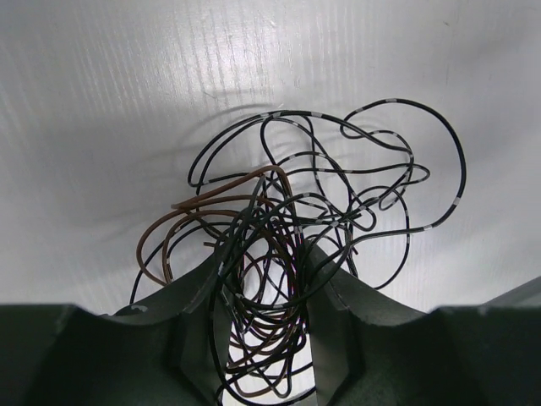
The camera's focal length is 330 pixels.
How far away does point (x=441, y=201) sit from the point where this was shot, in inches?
8.4 inches
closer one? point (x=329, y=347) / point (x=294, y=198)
Point (x=329, y=347)
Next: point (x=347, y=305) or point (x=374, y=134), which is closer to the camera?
Point (x=347, y=305)
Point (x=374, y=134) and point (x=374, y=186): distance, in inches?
1.2 inches
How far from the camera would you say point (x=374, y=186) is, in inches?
7.3 inches
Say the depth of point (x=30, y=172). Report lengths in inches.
4.8 inches
